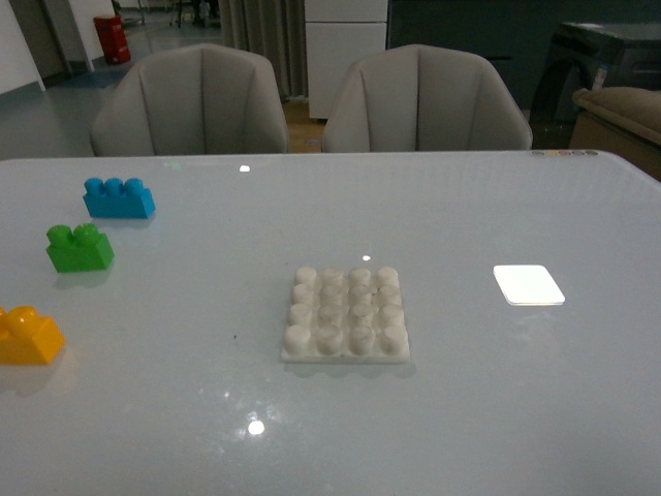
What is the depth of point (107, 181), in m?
0.610
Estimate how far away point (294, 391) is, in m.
0.384
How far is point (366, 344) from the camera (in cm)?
39.0
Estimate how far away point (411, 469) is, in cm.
32.6
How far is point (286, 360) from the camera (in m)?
0.402
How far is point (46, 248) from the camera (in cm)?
48.9
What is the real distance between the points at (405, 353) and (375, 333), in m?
0.036
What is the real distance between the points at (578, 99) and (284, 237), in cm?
162.7
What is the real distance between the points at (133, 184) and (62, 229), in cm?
13.7
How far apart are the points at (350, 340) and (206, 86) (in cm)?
85.4
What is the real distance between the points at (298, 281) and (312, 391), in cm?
13.7
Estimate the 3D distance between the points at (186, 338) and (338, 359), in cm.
17.7
